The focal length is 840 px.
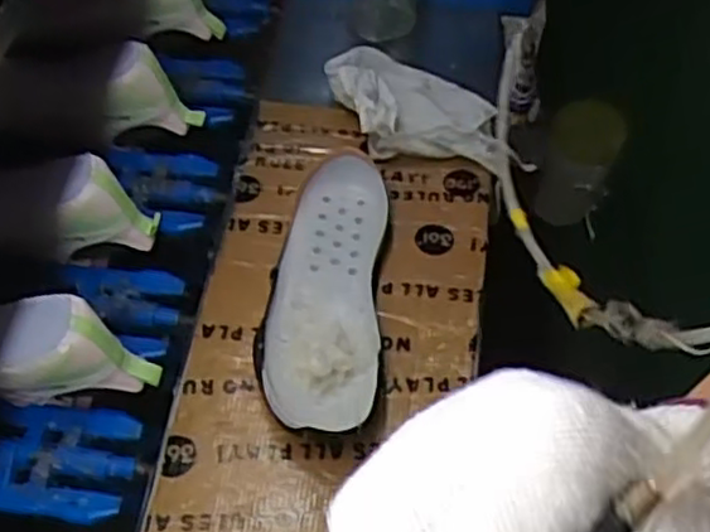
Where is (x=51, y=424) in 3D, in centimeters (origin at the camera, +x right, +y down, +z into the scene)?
(-24.3, 12.6, 65.7)

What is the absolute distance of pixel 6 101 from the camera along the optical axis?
0.794 m

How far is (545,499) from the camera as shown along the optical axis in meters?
0.194

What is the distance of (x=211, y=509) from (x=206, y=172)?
34.9 centimetres

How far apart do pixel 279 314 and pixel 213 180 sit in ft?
0.658

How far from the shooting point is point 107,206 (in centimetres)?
68.9

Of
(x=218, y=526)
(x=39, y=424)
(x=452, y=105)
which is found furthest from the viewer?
(x=452, y=105)

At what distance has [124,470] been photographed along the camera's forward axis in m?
0.633

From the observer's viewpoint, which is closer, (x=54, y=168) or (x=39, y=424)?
(x=39, y=424)

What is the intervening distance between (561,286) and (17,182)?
1.593 feet

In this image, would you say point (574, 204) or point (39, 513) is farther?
point (574, 204)

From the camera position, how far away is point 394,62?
0.822 meters

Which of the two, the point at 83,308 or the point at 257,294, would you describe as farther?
the point at 257,294

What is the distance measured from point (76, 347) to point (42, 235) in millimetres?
168

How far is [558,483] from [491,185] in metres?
0.584

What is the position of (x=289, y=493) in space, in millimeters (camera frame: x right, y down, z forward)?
(-48, 166, 601)

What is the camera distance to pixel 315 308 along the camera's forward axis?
0.664 m

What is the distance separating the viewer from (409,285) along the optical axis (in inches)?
27.71

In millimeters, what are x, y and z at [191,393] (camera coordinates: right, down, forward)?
(-127, 99, 639)

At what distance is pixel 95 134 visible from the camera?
0.799m

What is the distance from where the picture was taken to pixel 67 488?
627 millimetres

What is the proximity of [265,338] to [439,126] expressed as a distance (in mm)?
265

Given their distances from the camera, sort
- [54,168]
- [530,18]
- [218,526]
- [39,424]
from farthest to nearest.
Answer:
[530,18], [54,168], [39,424], [218,526]
